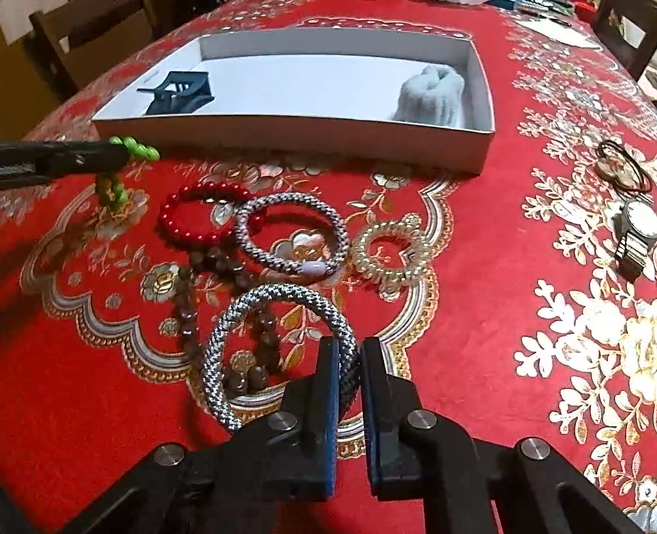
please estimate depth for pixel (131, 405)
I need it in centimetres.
14.7 centimetres

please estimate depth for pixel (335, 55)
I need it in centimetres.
36.8 centimetres

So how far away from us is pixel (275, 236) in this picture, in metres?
0.205 metres

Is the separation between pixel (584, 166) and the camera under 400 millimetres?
yes

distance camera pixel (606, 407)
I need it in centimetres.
12.6 centimetres

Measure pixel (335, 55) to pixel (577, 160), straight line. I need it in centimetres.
28.2 centimetres

